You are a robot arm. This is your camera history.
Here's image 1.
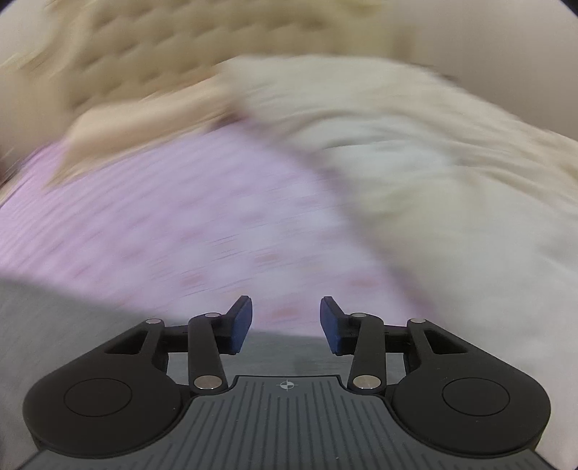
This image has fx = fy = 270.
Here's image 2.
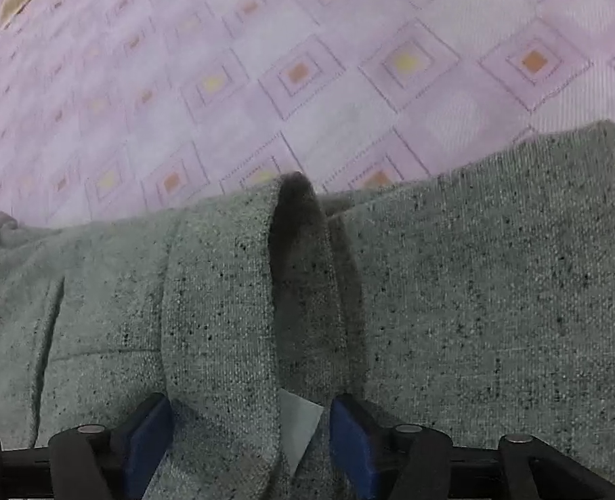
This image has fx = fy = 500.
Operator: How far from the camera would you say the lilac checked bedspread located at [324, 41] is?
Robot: roughly 25.8 centimeters
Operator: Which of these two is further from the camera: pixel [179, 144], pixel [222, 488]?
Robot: pixel [179, 144]
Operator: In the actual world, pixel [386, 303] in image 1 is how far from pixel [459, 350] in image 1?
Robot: roughly 19.6 centimeters
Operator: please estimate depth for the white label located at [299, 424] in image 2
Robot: roughly 13.6 centimeters
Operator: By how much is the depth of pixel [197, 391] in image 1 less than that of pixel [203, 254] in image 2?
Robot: 9.7 centimeters
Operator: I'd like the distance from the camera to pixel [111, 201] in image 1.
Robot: roughly 41.4 centimeters
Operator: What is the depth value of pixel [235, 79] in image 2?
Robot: roughly 27.9 centimeters
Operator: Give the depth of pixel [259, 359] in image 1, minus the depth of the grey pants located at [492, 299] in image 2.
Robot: 8.3 centimeters
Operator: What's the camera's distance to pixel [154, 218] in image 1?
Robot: roughly 37.3 centimeters
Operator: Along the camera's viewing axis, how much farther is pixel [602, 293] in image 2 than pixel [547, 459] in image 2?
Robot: roughly 3.5 centimeters
